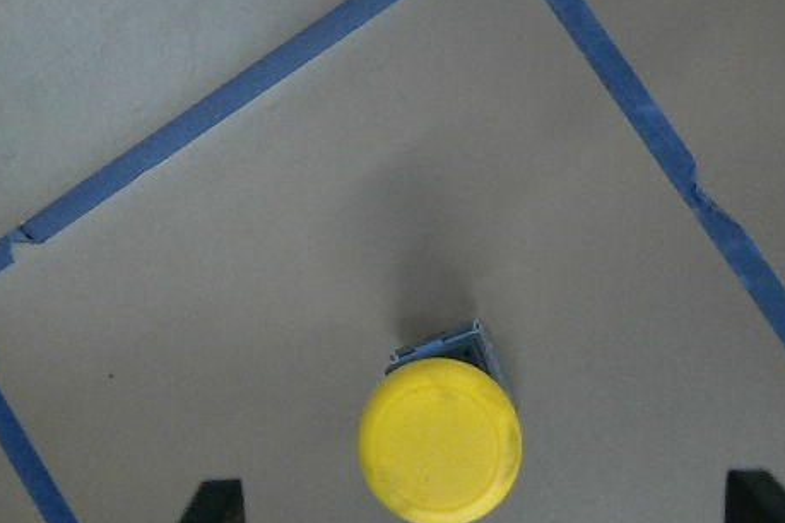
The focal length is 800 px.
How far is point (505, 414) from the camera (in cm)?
19.5
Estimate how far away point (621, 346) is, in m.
0.257
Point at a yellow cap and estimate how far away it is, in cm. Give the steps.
Position in the image: (442, 443)
Endpoints: (360, 443), (520, 443)
Span in pixels = 520 − 360 = 160 px
True span ≈ 4.0 cm
Depth = focal length × true span / span in pixels = 800 × 4.0 / 160 = 20.0 cm
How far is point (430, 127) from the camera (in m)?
0.266
